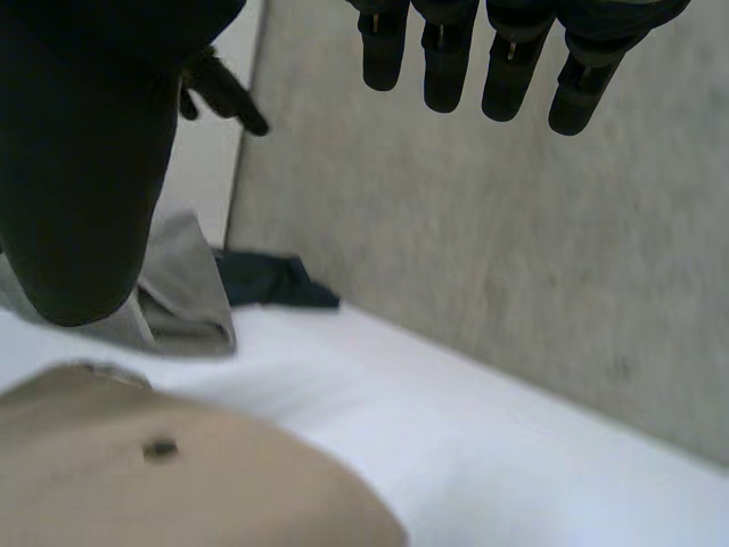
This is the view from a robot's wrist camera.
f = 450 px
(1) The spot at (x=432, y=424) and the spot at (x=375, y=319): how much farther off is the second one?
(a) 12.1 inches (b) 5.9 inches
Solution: a
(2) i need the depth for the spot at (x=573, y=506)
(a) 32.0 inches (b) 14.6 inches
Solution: b
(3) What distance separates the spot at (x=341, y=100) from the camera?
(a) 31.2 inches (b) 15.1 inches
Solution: a
